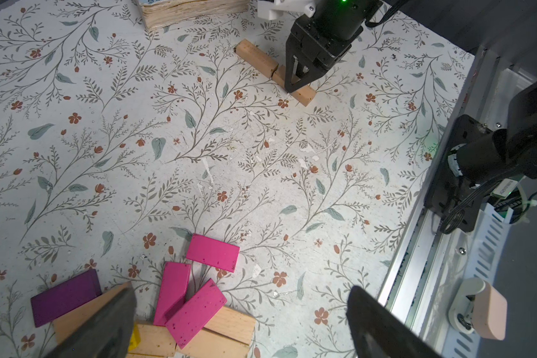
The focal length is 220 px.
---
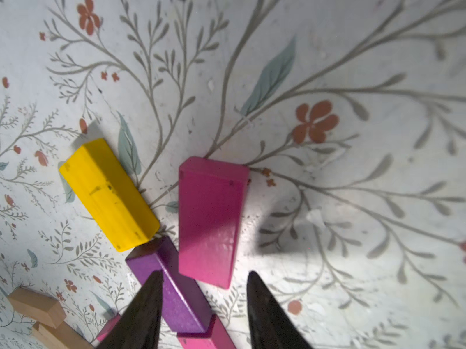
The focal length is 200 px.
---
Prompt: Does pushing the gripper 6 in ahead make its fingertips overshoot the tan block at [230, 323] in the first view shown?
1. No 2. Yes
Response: 2

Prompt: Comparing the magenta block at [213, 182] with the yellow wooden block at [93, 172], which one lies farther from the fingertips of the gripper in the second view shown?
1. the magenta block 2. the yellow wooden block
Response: 2

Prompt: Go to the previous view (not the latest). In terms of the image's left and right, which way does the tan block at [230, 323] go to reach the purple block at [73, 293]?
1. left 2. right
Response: 1

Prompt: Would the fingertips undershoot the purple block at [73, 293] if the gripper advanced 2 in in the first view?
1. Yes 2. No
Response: 1

